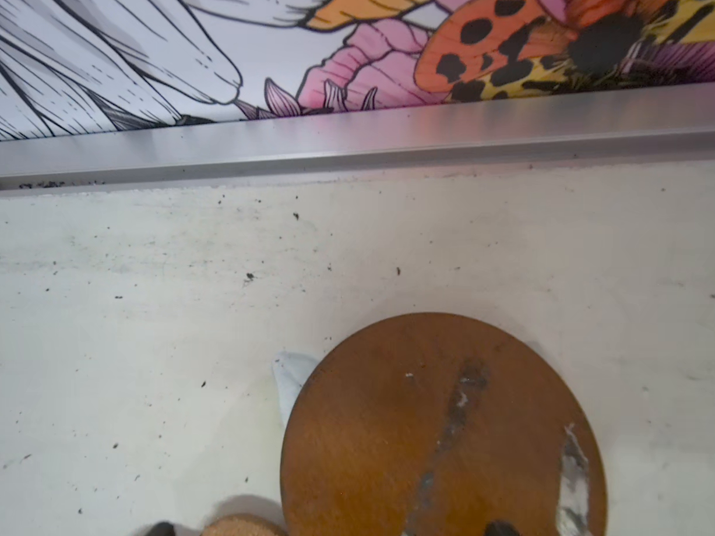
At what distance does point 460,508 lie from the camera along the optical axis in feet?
0.424

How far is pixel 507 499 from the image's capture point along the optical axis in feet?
0.422

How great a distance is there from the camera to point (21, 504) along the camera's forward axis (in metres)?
0.152

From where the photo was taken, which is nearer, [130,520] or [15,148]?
[130,520]

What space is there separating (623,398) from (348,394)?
9.9 centimetres

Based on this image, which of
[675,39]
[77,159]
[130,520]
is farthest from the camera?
[77,159]

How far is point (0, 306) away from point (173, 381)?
103mm

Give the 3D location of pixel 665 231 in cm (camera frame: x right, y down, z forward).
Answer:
(11.6, -1.2, 16.0)

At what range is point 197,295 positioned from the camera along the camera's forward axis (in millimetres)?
172

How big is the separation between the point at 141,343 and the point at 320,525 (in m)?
0.107

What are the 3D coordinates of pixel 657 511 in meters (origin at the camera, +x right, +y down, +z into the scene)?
(0.103, 0.078, 0.133)

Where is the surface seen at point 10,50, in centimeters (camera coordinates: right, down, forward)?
(-15.3, -8.9, 17.4)

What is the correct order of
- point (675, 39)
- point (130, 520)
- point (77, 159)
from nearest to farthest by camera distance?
point (130, 520)
point (675, 39)
point (77, 159)

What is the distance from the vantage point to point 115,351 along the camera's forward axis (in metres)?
0.169

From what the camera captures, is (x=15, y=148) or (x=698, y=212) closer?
(x=698, y=212)

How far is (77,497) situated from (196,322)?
0.283 ft

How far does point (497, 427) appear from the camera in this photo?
0.136 meters

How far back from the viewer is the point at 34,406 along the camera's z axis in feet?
0.540

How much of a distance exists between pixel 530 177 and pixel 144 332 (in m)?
0.178

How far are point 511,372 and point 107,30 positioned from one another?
0.203 m

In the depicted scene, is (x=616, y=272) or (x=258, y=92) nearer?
(x=616, y=272)

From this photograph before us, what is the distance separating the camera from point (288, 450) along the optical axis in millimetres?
139

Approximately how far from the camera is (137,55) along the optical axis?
17.8cm
